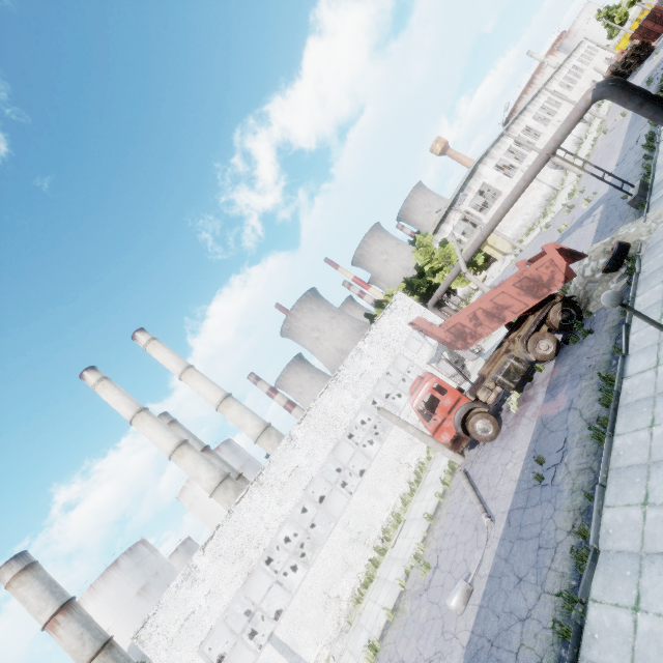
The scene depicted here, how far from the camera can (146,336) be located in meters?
42.2

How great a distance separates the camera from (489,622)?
27.8 feet

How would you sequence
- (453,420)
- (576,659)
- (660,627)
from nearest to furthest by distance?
1. (660,627)
2. (576,659)
3. (453,420)

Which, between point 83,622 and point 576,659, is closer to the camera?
point 576,659

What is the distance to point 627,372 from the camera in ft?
31.6

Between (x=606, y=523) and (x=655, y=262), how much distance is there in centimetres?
998

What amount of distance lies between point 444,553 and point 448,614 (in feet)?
7.86

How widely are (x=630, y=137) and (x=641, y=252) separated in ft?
68.9

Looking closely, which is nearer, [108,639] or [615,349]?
[615,349]

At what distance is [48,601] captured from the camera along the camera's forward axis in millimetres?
62938

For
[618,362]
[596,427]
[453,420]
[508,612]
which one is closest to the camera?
[508,612]

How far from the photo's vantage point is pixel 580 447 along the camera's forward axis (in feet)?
31.2

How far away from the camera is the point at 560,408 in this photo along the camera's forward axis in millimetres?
11531

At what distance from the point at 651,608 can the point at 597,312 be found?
11.0 m

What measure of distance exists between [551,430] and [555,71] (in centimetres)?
7922

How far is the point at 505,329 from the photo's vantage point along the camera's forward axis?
23594 mm

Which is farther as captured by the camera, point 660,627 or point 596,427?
point 596,427

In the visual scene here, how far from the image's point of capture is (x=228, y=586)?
1638 centimetres

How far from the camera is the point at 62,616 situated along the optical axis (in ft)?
204

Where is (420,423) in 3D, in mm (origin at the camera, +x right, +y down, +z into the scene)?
(6041, 6253, 22609)

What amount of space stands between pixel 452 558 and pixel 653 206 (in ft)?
57.1

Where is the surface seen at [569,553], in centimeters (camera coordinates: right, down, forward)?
(549, 513, 765)

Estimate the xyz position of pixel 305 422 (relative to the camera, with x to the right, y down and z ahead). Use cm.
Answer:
(-169, 579, 2119)
